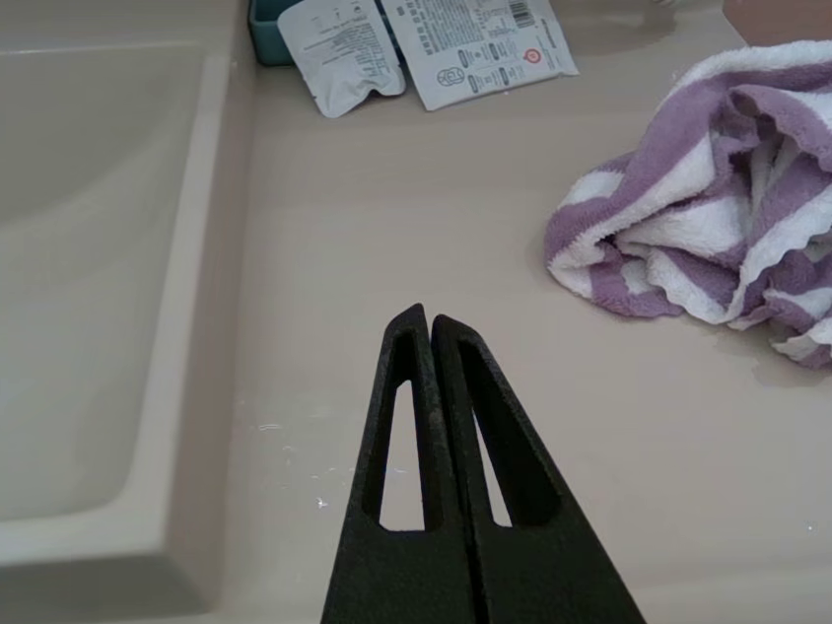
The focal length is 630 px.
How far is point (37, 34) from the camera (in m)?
0.376
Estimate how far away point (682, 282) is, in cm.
30.1
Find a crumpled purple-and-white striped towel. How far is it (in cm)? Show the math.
Pixel: (781, 197)
Opposite edges: (746, 328), (824, 40)
Span in pixels = sqrt((824 - 746)**2 + (328 - 40)**2) = 298 px
Real span ~ 13.3 cm
Depth = focal length * real span / span in pixels = 630 * 13.3 / 298 = 28.1 cm
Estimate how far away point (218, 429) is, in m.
0.256
